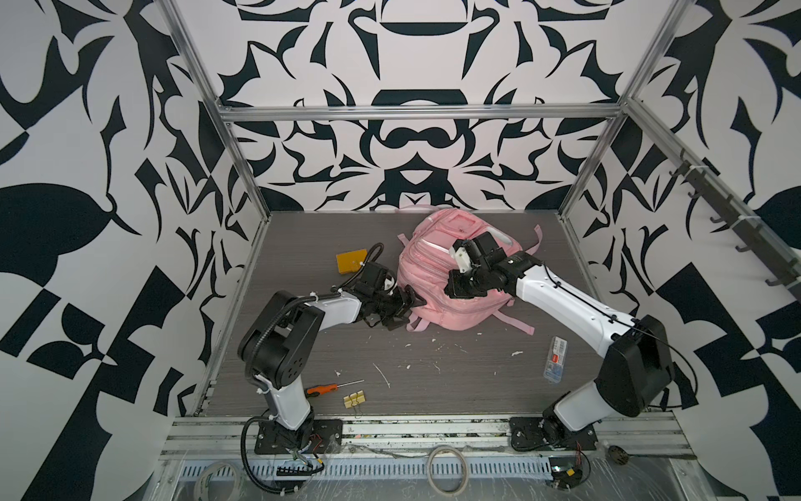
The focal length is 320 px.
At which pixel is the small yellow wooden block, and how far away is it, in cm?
(351, 400), 78.6 cm
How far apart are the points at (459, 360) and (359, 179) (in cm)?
70.9
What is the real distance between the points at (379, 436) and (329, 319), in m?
0.39
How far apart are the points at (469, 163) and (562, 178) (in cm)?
35.7
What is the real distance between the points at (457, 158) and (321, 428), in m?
0.91
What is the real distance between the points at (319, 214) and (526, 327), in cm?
85.4
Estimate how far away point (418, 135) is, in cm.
103.9
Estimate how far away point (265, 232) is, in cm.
121.5
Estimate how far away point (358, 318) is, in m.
0.72
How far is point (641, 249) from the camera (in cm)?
88.9
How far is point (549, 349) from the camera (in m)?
0.88
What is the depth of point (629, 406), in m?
0.45
